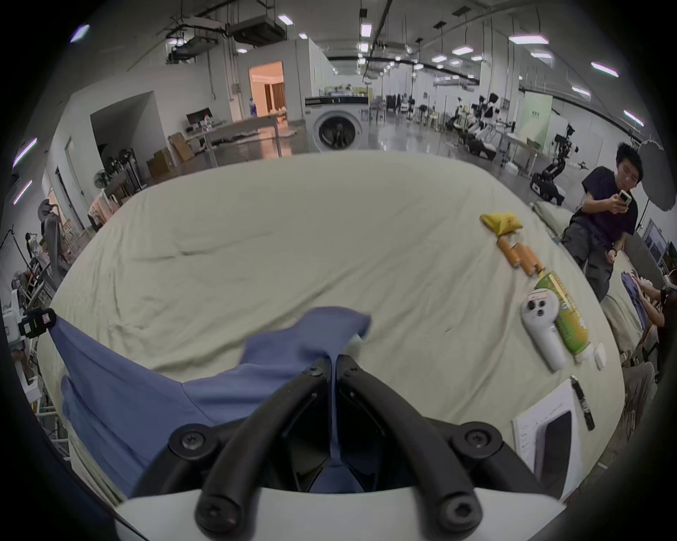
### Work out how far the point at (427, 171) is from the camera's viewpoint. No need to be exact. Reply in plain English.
The range from the camera to the point at (427, 171) is 60 cm.

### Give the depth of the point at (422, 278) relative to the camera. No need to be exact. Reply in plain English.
Along the camera's viewing axis, the point at (422, 278) is 29 cm out.

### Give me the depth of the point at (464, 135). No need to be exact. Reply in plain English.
Seen from the camera, the point at (464, 135) lies at a depth of 353 cm.

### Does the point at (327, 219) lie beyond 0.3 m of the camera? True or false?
true

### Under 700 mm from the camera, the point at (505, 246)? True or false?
true

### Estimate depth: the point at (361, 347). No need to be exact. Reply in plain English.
The point at (361, 347) sits 22 cm from the camera.

